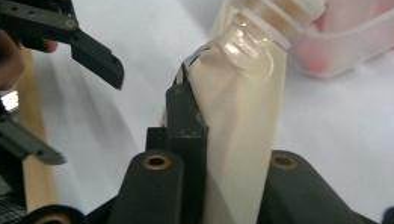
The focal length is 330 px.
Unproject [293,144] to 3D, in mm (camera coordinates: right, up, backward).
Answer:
(59, -20, -211)

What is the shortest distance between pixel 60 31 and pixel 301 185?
0.168 meters

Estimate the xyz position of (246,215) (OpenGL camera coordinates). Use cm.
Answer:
(1.0, -2.1, -6.9)

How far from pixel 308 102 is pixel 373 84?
0.043 metres

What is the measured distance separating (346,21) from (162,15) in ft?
0.544

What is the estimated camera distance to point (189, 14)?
0.299m

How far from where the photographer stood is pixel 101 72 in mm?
197

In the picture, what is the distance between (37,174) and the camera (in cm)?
23.5

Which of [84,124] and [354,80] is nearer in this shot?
[354,80]

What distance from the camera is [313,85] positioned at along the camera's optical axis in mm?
231

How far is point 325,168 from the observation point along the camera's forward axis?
0.199 metres

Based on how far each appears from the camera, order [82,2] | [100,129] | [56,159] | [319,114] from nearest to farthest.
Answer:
[56,159], [319,114], [100,129], [82,2]

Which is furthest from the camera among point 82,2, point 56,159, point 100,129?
point 82,2

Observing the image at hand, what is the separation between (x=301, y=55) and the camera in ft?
0.718

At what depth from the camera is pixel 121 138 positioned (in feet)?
0.785

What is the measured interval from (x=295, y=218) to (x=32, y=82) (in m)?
0.291

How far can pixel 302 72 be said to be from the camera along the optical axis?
0.774 feet

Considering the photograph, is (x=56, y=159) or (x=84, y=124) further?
(x=84, y=124)

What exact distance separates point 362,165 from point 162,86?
14.5 centimetres

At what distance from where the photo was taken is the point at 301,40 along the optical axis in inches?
8.02

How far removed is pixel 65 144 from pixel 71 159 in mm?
15

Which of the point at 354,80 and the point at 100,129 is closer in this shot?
the point at 354,80

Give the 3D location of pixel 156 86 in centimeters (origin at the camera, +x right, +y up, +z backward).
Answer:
(-3.3, 2.0, -25.9)
